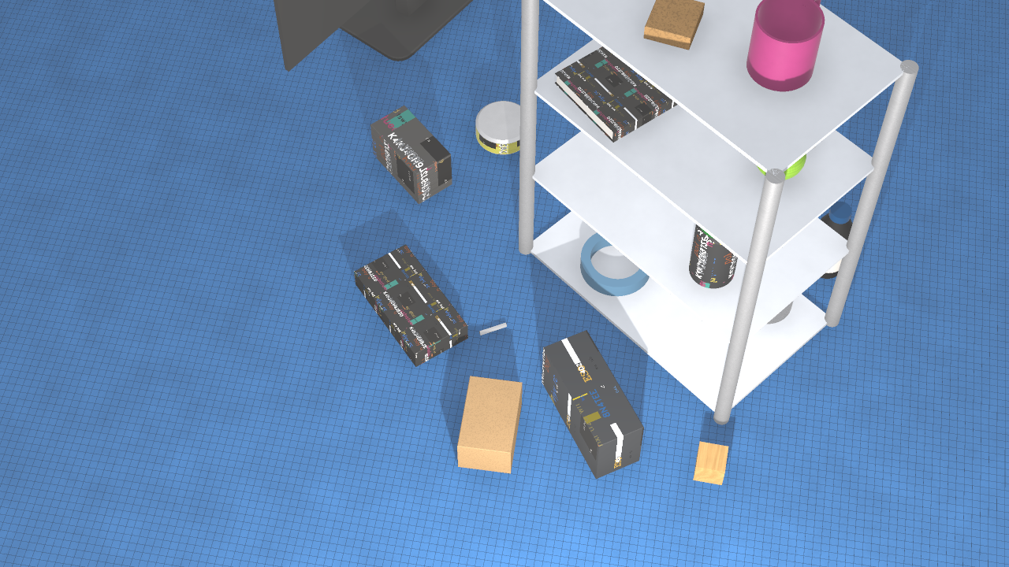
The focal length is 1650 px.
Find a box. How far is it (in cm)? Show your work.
Location: (592, 404)
Endpoints: (557, 342), (627, 466)
Apparent size = sqrt((627 - 557)^2 + (466 - 342)^2) = 142 px
Physical size ≈ 19.1 cm
Distance = focal length * physical size / apparent size = 1650 * 19.1 / 142 = 221.9 cm
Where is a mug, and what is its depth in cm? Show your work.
Location: (782, 56)
Endpoints: (751, 37), (817, 49)
Apparent size = sqrt((817 - 751)^2 + (49 - 37)^2) = 67 px
Physical size ≈ 7.4 cm
Distance = focal length * physical size / apparent size = 1650 * 7.4 / 67 = 182.2 cm
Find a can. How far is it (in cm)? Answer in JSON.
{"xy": [499, 127], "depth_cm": 252.1}
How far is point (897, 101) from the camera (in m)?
1.950
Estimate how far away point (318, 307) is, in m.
2.381
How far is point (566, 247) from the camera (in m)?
2.433
